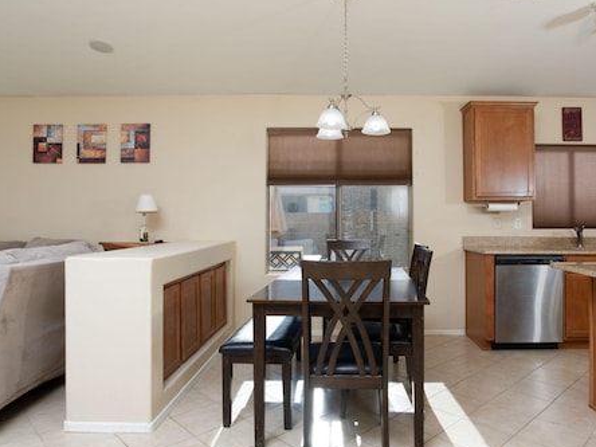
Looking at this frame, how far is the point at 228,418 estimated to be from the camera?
227cm

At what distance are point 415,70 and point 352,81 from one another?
0.61 m

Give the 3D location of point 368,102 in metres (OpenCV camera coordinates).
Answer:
(0.75, -1.26, 3.94)

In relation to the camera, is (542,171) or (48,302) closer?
(48,302)

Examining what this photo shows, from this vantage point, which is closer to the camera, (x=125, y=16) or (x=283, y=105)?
(x=125, y=16)

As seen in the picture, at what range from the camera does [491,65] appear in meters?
3.30

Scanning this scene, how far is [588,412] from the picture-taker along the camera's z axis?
221 cm

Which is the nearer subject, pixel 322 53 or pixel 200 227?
pixel 322 53

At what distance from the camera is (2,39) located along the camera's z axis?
3.44 metres

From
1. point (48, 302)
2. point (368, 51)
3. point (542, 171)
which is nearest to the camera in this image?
point (48, 302)

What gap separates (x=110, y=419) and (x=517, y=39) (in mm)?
3913

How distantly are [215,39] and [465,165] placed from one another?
103 inches

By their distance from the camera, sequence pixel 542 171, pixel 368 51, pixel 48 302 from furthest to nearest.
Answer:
pixel 542 171
pixel 368 51
pixel 48 302

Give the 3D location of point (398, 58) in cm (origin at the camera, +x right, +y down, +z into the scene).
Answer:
(90, -147, 331)

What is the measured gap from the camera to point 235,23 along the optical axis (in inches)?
120

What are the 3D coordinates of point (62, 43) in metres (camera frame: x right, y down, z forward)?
(-1.94, -1.51, 3.42)

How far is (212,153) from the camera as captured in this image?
412 centimetres

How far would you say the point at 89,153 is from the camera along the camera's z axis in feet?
13.9

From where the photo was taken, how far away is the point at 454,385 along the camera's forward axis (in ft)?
8.72

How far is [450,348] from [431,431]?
150 cm

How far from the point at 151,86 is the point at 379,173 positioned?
245 cm

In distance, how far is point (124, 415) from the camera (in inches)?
90.6

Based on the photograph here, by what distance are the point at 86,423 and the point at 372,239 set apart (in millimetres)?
2800
